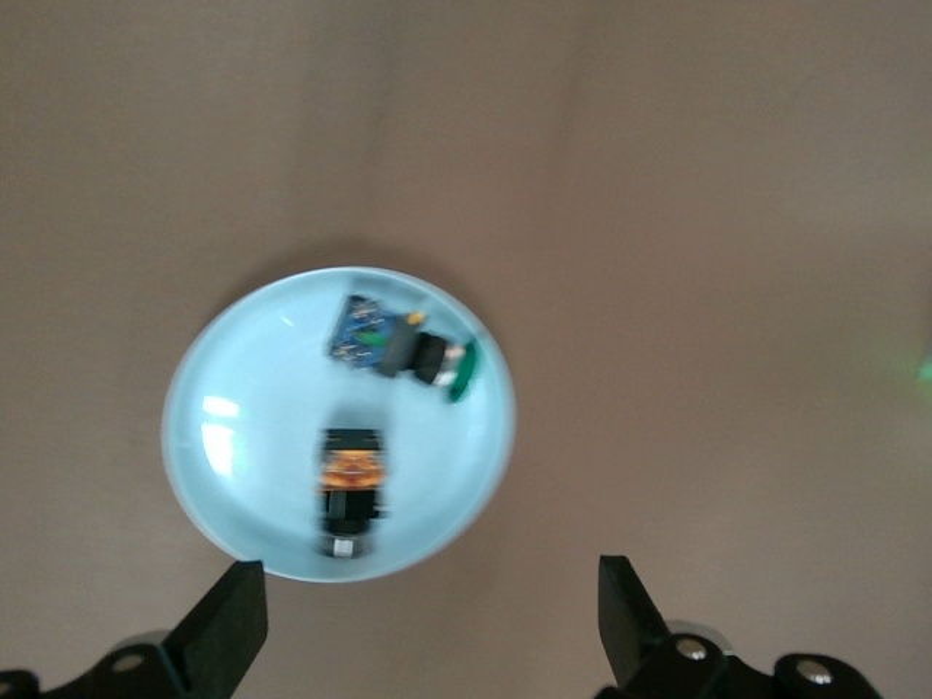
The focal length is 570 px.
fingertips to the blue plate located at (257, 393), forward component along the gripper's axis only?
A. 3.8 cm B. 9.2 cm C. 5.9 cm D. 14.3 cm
D
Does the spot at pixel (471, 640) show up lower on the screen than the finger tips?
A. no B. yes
B
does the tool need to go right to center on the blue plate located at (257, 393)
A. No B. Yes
A
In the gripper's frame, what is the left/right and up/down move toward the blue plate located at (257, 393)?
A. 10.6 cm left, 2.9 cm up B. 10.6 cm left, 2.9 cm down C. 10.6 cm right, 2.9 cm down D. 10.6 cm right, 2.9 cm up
A
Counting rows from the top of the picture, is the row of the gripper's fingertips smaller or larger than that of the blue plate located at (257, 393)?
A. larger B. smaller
A
